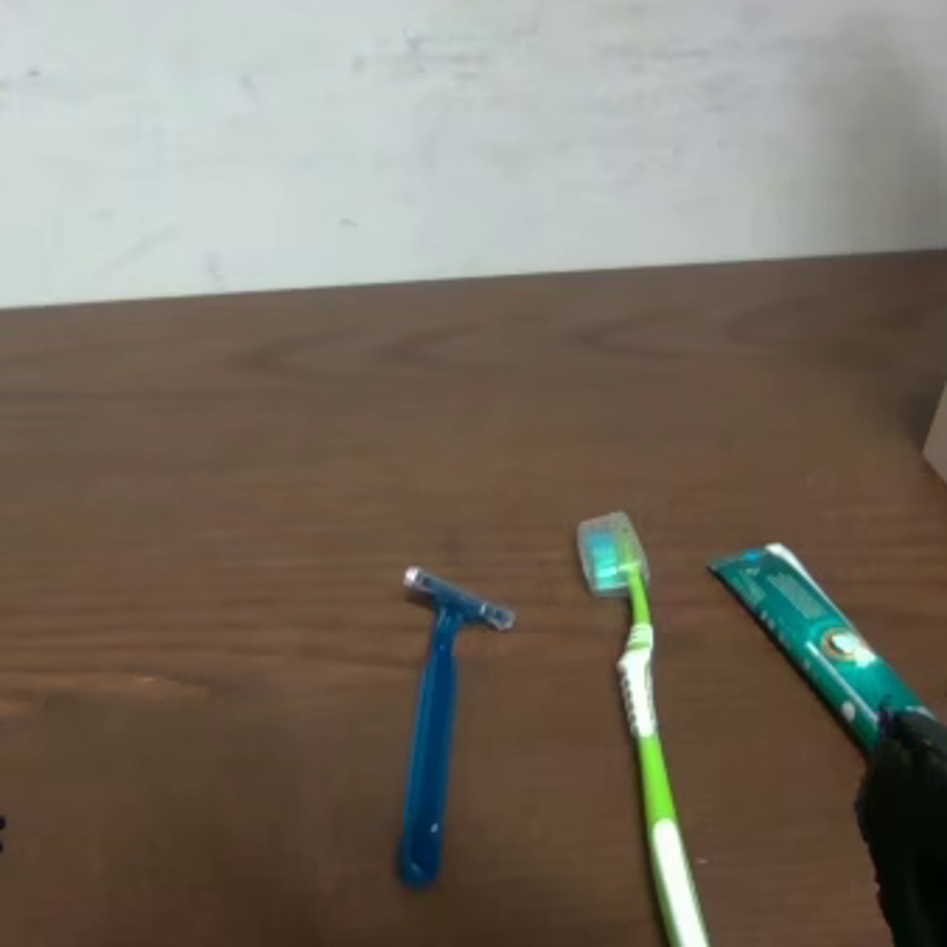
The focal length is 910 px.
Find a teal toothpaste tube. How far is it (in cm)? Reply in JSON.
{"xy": [855, 682], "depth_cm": 29.7}
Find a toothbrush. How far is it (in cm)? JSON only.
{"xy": [612, 556], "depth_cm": 35.9}
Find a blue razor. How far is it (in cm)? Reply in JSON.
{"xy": [463, 609], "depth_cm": 34.9}
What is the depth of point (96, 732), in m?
0.309
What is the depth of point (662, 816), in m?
0.267
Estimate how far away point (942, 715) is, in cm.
30.6
